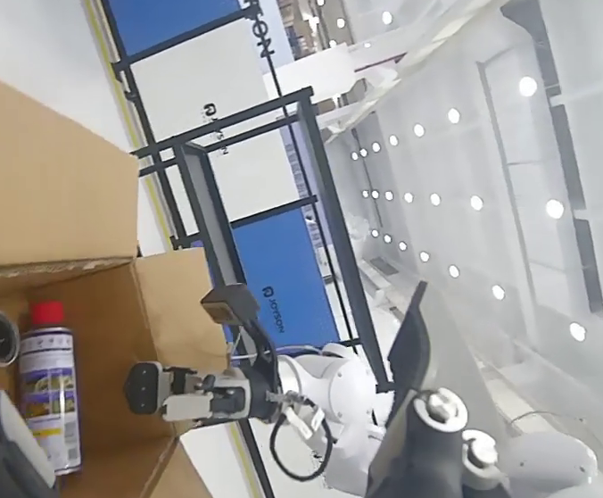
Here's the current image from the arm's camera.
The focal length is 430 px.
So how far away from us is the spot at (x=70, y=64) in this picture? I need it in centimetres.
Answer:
225.1 centimetres
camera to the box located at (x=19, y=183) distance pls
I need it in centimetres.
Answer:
24.7 centimetres
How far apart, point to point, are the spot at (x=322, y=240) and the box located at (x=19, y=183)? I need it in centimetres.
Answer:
306.3 centimetres
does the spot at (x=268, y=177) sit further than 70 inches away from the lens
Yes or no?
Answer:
Yes
